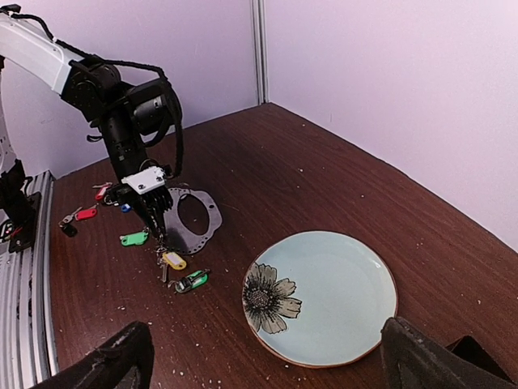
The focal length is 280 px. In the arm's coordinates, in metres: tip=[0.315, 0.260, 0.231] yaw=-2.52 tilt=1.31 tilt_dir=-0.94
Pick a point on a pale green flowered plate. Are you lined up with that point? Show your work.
Pale green flowered plate: at (320, 296)
Spot straight below the gripper: below the picture
Gap right in the picture ~ 0.064 m
Gap up in the picture ~ 0.140 m
Picture right, in the arm's axes = (cos(yaw), sin(yaw)) = (cos(-2.52), sin(-2.52)) = (-0.813, -0.582)
Picture up, in the arm's axes = (-sin(yaw), cos(yaw)) = (0.582, -0.813)
Move = gap right * picture right + gap up * picture up = 0.064 * (-0.813, -0.582) + 0.140 * (0.582, -0.813) = (0.029, -0.151) m
Goal = tip + move = (0.315, 0.260) + (0.029, -0.151) = (0.344, 0.109) m
Length of the move = sqrt(0.029**2 + (-0.151)**2) = 0.154 m
Lined up (within 0.02 m)? 0.154 >= 0.02, so no
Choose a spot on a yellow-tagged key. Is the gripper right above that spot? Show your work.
Yellow-tagged key: at (173, 259)
Spot straight below the gripper: below the picture
Gap right in the picture ~ -0.141 m
Gap up in the picture ~ 0.203 m
Picture right, in the arm's axes = (cos(yaw), sin(yaw)) = (cos(-2.52), sin(-2.52)) = (-0.813, -0.582)
Picture up, in the arm's axes = (-sin(yaw), cos(yaw)) = (0.582, -0.813)
Move = gap right * picture right + gap up * picture up = -0.141 * (-0.813, -0.582) + 0.203 * (0.582, -0.813) = (0.233, -0.083) m
Goal = tip + move = (0.315, 0.260) + (0.233, -0.083) = (0.548, 0.177) m
Length of the move = sqrt(0.233**2 + (-0.083)**2) = 0.247 m
Lined up (within 0.02 m)? 0.247 >= 0.02, so no
